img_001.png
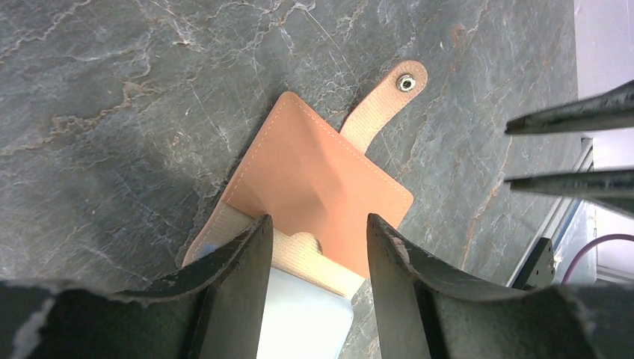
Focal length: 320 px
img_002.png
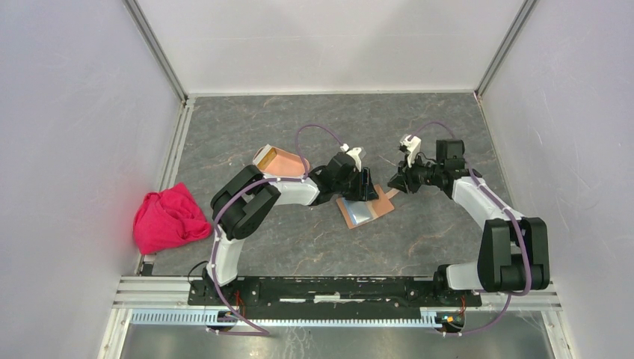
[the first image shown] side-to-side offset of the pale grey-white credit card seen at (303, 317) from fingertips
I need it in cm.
0.8 left
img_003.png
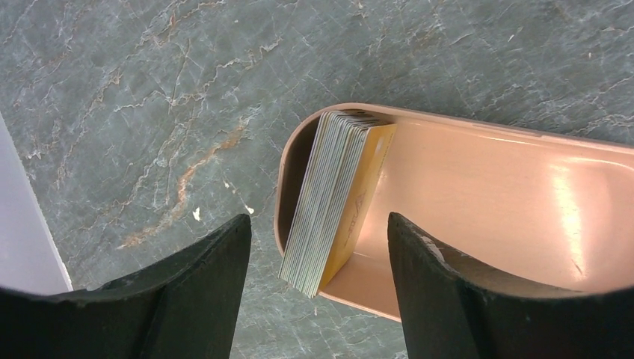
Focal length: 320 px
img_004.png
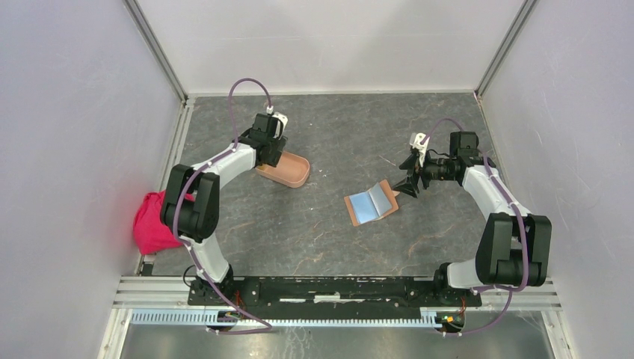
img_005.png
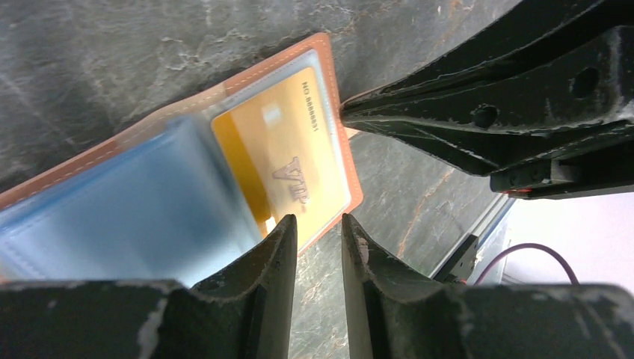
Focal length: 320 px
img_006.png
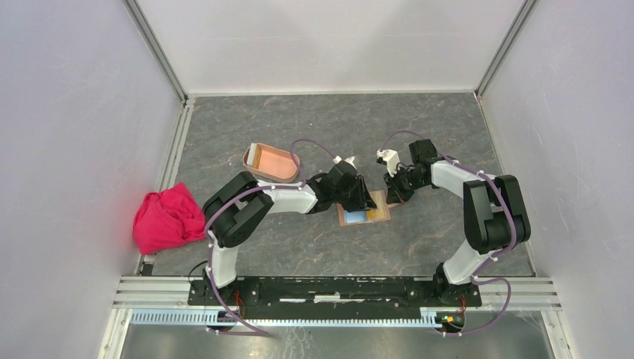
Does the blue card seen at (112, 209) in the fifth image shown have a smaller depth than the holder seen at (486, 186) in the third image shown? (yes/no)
yes
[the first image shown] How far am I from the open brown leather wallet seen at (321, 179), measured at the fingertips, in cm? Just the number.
2.6
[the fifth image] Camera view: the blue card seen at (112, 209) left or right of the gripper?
left
